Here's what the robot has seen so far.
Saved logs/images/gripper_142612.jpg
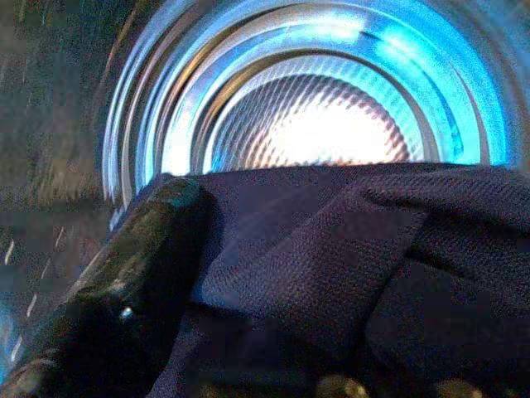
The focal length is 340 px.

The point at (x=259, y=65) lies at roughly eighteen inches from the camera.
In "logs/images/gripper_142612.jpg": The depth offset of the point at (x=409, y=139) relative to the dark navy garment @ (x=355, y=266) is fourteen inches.
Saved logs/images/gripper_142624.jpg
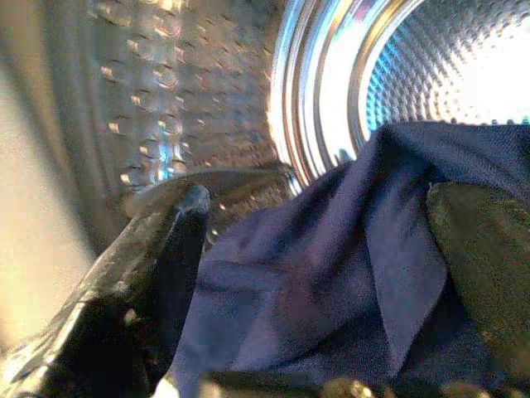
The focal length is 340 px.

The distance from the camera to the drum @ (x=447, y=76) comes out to eighteen inches.
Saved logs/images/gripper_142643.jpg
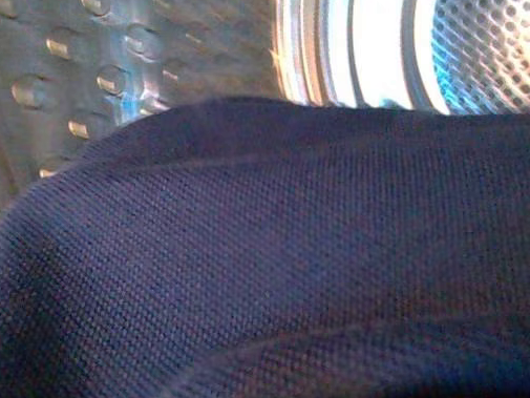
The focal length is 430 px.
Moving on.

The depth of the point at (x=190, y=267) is three inches.
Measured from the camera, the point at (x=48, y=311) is three inches away.
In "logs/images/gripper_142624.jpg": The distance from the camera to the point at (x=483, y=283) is three inches.
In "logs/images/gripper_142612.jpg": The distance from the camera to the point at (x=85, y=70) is sixteen inches.
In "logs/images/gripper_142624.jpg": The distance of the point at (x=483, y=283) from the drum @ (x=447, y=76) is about eighteen inches.
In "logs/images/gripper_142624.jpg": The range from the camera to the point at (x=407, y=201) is four inches.
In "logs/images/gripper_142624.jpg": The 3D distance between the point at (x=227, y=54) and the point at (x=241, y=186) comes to seven inches.
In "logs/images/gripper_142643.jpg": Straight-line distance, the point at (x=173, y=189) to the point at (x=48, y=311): one inch.
